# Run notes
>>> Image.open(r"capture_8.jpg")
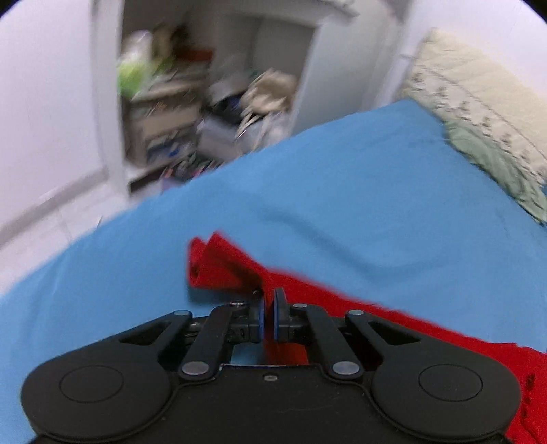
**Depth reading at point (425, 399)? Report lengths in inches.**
1.7 inches

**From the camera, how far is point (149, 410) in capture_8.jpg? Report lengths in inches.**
1.7 inches

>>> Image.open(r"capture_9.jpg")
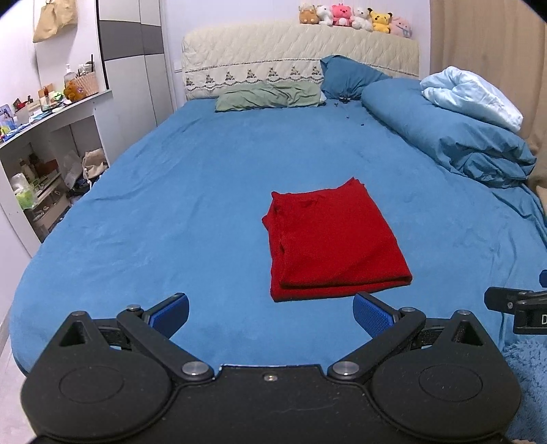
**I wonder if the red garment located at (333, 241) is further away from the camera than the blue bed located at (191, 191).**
no

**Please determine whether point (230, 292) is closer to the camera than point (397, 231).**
yes

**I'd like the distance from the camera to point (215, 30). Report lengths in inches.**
51.6 inches

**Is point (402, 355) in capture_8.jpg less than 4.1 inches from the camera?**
yes

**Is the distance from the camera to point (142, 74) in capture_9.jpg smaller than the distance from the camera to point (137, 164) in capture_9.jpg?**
no

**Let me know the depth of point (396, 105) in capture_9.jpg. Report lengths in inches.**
34.7 inches

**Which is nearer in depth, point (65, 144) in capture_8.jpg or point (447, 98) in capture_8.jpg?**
point (65, 144) in capture_8.jpg

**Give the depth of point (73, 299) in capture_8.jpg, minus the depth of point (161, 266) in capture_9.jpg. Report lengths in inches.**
-8.4 inches

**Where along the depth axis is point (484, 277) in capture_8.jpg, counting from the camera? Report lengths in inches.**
12.6 inches

